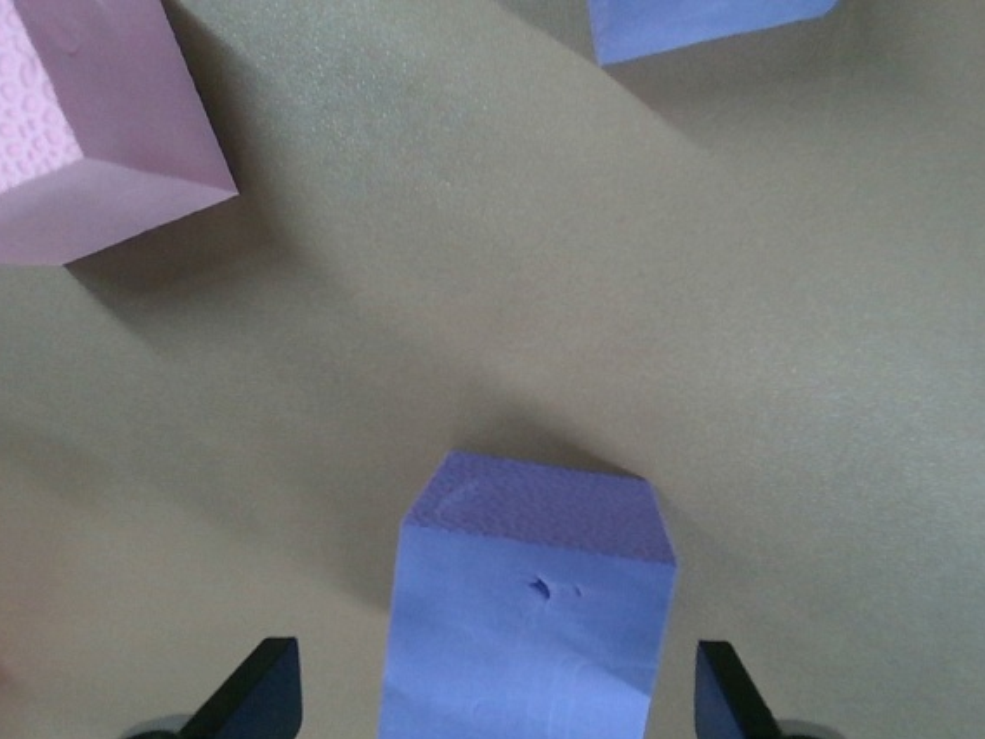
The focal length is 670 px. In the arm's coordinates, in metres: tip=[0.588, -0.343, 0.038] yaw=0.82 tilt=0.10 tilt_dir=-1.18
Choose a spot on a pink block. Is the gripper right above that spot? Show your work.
Pink block: pixel (101, 151)
Where the gripper would land: (497, 678)
Offset right in the image ≈ -0.075 m
Offset up in the image ≈ 0.123 m
Image right, in the arm's axes = (cos(yaw), sin(yaw)) = (cos(0.82), sin(0.82)) = (0.682, 0.731)
Image up, in the arm's axes = (-sin(yaw), cos(yaw)) = (-0.731, 0.682)
Move = offset right · image right + offset up · image up = -0.075 · (0.682, 0.731) + 0.123 · (-0.731, 0.682) = (-0.141, 0.029) m
Target = tip + move = (0.588, -0.343) + (-0.141, 0.029) = (0.447, -0.314) m
Length of the move = √((-0.141)² + 0.029²) = 0.144 m
Lined up (within 0.02 m)? 0.144 ≥ 0.02, so no
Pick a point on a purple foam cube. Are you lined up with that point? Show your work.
Purple foam cube: pixel (536, 571)
Where the gripper would land: (497, 678)
Offset right in the image ≈ 0.011 m
Offset up in the image ≈ 0.035 m
Image right, in the arm's axes = (cos(yaw), sin(yaw)) = (cos(0.82), sin(0.82)) = (0.682, 0.731)
Image up, in the arm's axes = (-sin(yaw), cos(yaw)) = (-0.731, 0.682)
Move = offset right · image right + offset up · image up = 0.011 · (0.682, 0.731) + 0.035 · (-0.731, 0.682) = (-0.018, 0.032) m
Target = tip + move = (0.588, -0.343) + (-0.018, 0.032) = (0.570, -0.311) m
Length of the move = √((-0.018)² + 0.032²) = 0.037 m
Lined up (within 0.02 m)? 0.037 ≥ 0.02, so no
